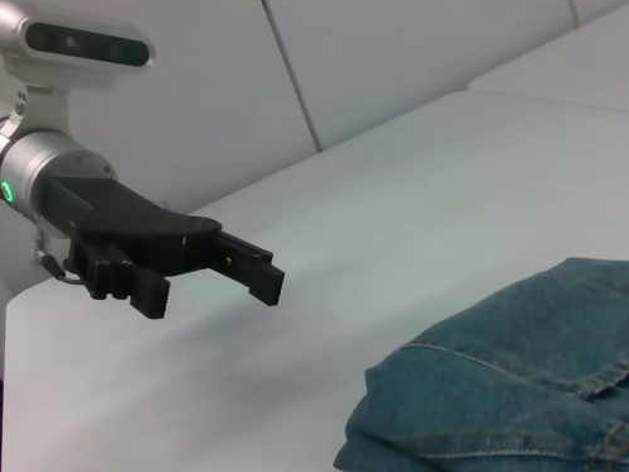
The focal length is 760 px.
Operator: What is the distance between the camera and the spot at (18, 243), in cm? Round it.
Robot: 86 centimetres from the camera.
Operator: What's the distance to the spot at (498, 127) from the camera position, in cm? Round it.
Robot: Its depth is about 79 centimetres.
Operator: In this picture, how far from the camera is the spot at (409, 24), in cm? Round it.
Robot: Depth: 91 centimetres.
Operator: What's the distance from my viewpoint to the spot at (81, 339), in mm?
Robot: 686 millimetres or so.
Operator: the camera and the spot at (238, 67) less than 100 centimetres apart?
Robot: yep
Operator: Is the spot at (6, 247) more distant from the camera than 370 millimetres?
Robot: yep
